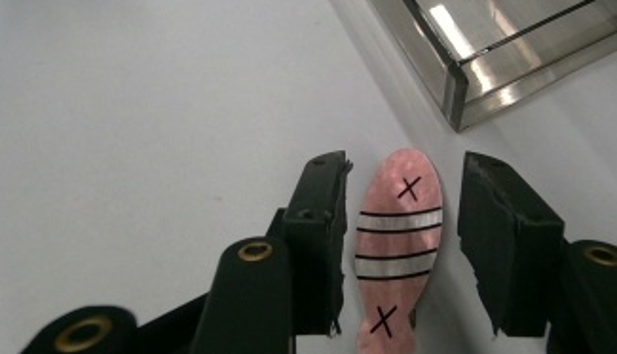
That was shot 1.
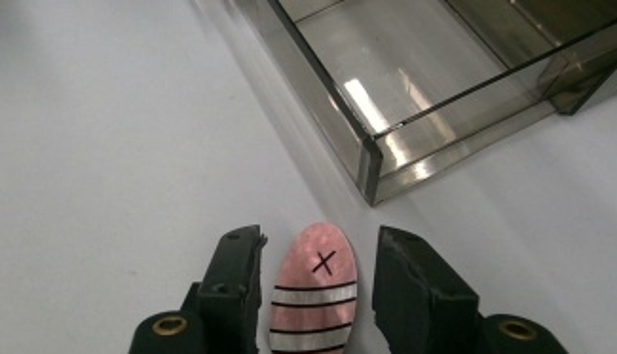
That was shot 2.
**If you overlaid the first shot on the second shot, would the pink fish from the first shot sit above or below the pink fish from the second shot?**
above

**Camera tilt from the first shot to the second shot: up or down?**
up

